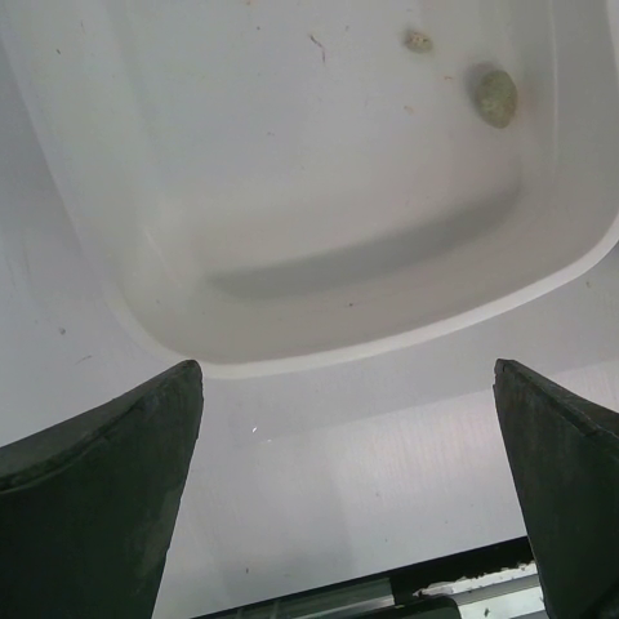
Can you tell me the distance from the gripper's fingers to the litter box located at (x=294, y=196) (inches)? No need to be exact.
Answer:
7 inches
